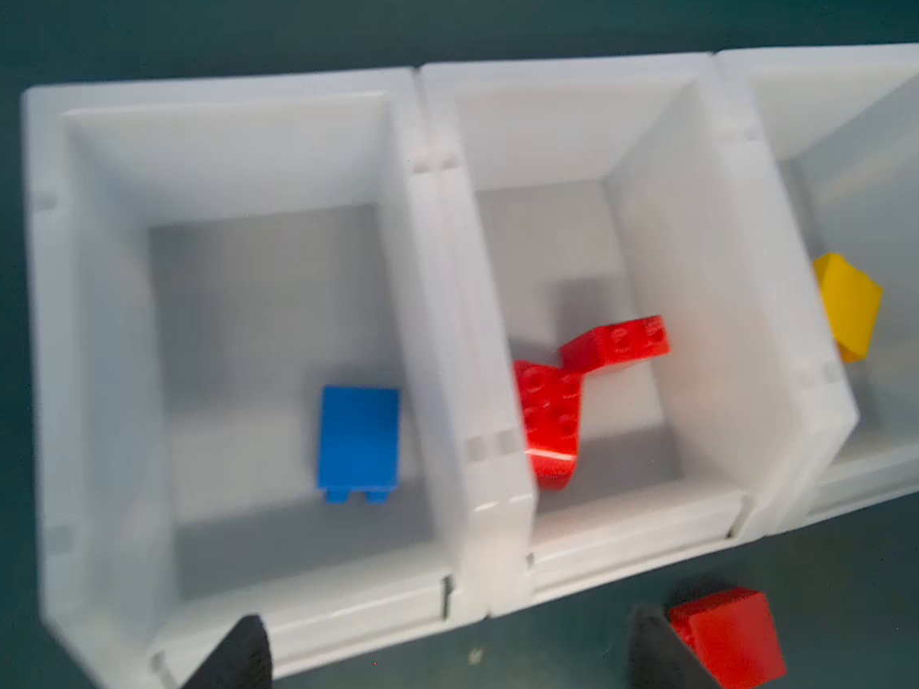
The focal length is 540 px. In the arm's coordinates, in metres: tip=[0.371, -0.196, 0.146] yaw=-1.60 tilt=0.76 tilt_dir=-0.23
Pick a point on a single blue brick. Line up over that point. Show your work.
Single blue brick: pixel (359, 440)
Where the gripper would land: (380, 536)
Offset right in the picture ≈ -0.010 m
Offset up in the picture ≈ 0.035 m
Picture right, in the arm's axes = (cos(yaw), sin(yaw)) = (cos(-1.60), sin(-1.60)) = (-0.029, -1.000)
Picture up, in the arm's axes = (-sin(yaw), cos(yaw)) = (1.000, -0.029)
Move = offset right × picture right + offset up × picture up = -0.010 × (-0.029, -1.000) + 0.035 × (1.000, -0.029) = (0.035, 0.009) m
Goal = tip + move = (0.371, -0.196) + (0.035, 0.009) = (0.406, -0.187) m
Distance to move = √(0.035² + 0.009²) = 0.036 m
Lined up before moving (within 0.02 m)? 0.036 ≥ 0.02, so no
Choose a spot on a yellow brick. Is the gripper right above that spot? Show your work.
Yellow brick: pixel (847, 305)
Where the gripper would land: (380, 536)
Offset right in the picture ≈ 0.209 m
Offset up in the picture ≈ 0.091 m
Picture right, in the arm's axes = (cos(yaw), sin(yaw)) = (cos(-1.60), sin(-1.60)) = (-0.029, -1.000)
Picture up, in the arm's axes = (-sin(yaw), cos(yaw)) = (1.000, -0.029)
Move = offset right × picture right + offset up × picture up = 0.209 × (-0.029, -1.000) + 0.091 × (1.000, -0.029) = (0.085, -0.212) m
Goal = tip + move = (0.371, -0.196) + (0.085, -0.212) = (0.456, -0.408) m
Distance to move = √(0.085² + (-0.212)²) = 0.228 m
Lined up (within 0.02 m)? 0.228 ≥ 0.02, so no
